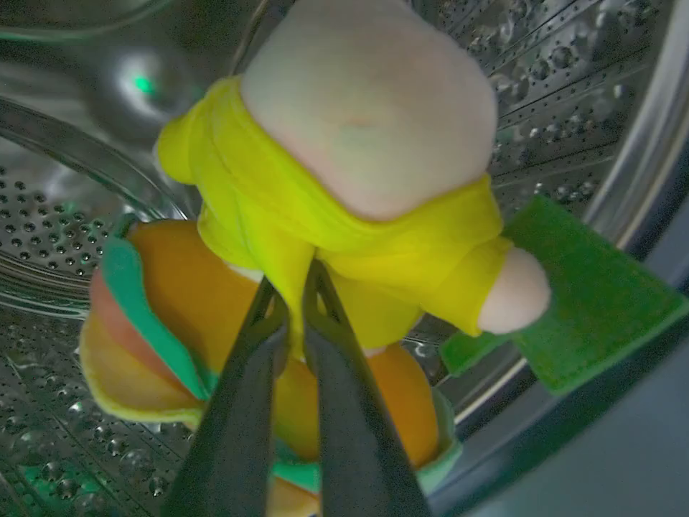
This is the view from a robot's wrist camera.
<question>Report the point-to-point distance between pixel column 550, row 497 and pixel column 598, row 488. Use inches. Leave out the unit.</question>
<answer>0.7</answer>
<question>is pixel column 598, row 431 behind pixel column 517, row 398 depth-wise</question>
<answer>no</answer>
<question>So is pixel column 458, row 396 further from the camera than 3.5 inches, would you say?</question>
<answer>yes</answer>
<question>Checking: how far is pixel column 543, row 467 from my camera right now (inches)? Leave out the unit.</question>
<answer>6.1</answer>
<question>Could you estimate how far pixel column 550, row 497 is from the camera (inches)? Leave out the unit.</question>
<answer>5.8</answer>
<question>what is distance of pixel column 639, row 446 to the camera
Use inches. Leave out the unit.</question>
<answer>5.2</answer>
